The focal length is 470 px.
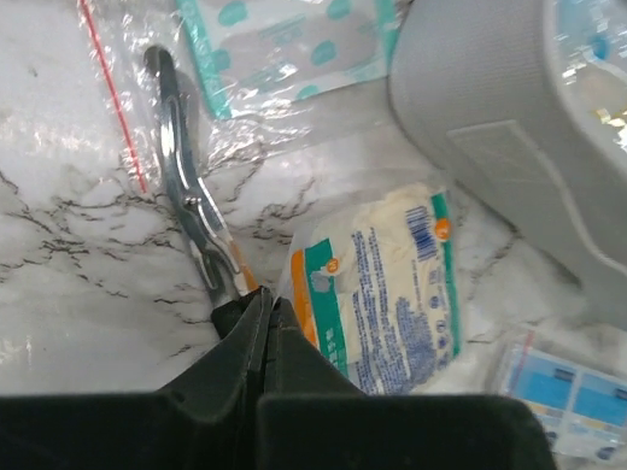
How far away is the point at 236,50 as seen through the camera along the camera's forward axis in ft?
0.592

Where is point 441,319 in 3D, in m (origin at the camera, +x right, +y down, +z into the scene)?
(0.057, 0.038, 0.212)

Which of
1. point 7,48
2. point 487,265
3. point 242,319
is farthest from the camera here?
point 487,265

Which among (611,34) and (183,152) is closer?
(183,152)

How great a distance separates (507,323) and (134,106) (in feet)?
0.673

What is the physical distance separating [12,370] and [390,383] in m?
0.144

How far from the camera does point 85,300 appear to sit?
0.167 metres

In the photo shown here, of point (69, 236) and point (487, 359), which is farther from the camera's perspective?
point (487, 359)

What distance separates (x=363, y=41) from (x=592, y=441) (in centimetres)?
25.0

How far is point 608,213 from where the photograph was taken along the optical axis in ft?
0.584

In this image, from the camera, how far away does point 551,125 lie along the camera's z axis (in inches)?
5.91

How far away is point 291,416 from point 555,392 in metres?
0.267

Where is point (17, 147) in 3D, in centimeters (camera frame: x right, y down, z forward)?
(-10.1, -3.0, 15.6)

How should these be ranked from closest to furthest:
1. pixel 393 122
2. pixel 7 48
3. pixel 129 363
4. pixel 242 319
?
pixel 242 319, pixel 7 48, pixel 129 363, pixel 393 122

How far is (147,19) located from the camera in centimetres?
17.0

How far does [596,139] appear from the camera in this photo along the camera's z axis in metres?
0.147

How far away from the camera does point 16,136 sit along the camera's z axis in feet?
0.511

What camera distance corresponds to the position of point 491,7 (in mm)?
158

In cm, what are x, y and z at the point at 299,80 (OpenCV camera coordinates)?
(-0.6, -6.2, 19.1)

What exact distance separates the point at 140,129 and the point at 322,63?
0.253 feet

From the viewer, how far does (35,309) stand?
161 millimetres

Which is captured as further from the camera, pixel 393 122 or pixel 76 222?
pixel 393 122

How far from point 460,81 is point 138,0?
119mm
